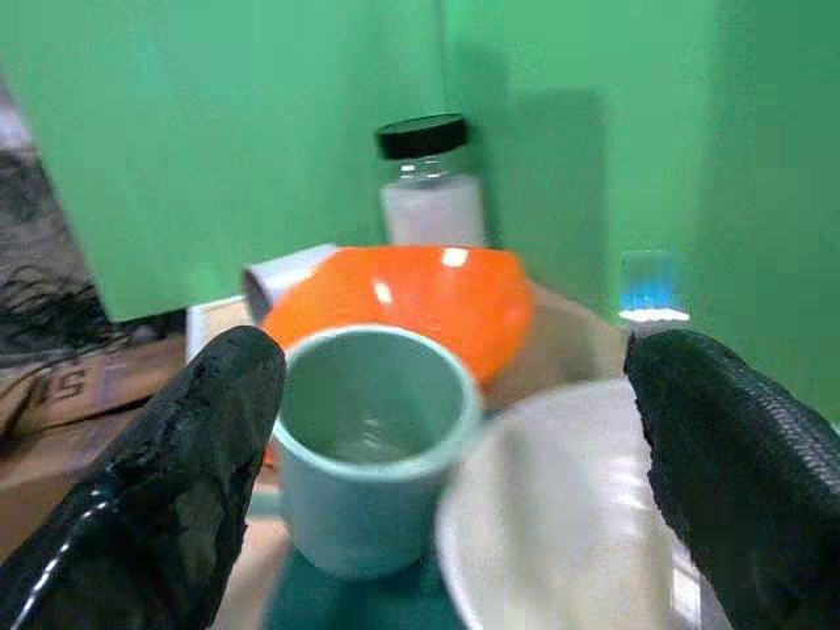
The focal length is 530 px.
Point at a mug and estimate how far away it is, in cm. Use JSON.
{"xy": [365, 495], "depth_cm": 19.9}
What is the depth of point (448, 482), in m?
0.216
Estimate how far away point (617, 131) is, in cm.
34.2
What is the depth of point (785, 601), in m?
0.062
